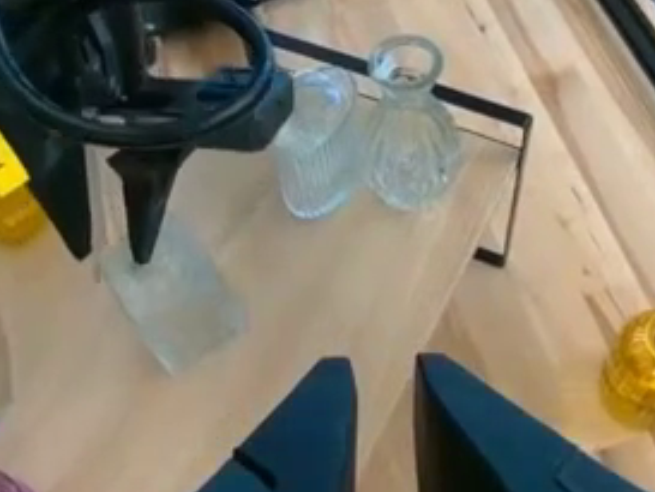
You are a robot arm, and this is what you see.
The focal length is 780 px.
Question: Estimate depth: point (17, 334).
Answer: ~63.7 cm.

Question: Estimate depth: the vase seen at (176, 298).
Answer: ~45.3 cm.

Question: Estimate depth: point (313, 315).
Answer: ~45.6 cm.

Question: Estimate depth: point (219, 430).
Answer: ~42.7 cm.

Question: Estimate depth: point (514, 289).
Answer: ~60.8 cm.

